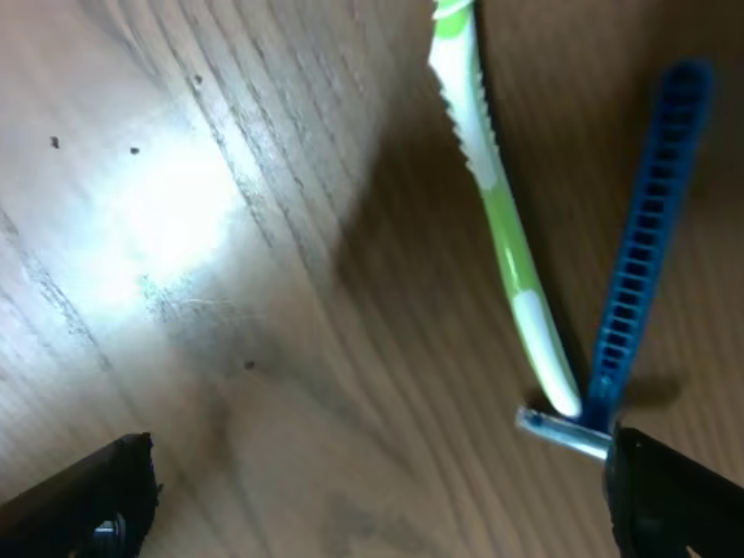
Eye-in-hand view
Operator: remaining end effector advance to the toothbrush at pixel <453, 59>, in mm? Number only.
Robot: 62
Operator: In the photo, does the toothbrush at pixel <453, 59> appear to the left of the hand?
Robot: Nope.
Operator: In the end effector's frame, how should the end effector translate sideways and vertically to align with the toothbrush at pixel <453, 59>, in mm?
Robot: 21 right, 67 up
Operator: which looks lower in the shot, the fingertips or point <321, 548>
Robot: Point <321, 548>.
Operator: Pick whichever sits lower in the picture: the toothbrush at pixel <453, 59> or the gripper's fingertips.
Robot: The gripper's fingertips.
